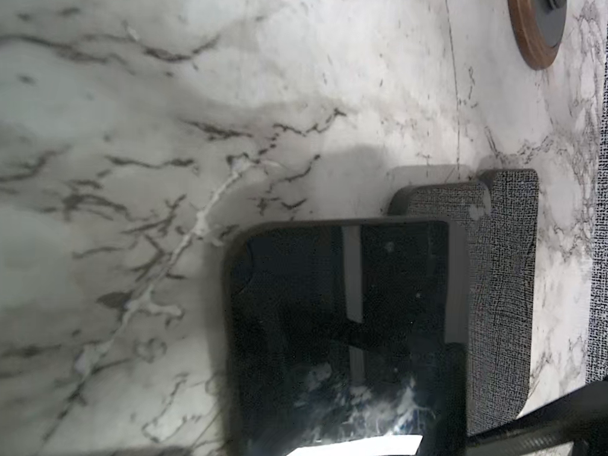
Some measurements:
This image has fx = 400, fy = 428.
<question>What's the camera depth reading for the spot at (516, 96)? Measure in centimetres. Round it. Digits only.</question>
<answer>22</answer>
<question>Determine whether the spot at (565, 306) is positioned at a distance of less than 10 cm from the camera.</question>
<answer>no</answer>
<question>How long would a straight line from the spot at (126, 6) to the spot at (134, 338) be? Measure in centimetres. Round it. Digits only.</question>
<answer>6</answer>
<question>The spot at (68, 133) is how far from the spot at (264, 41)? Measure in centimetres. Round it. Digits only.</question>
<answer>5</answer>
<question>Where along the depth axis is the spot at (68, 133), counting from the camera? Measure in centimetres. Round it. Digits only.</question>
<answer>9</answer>
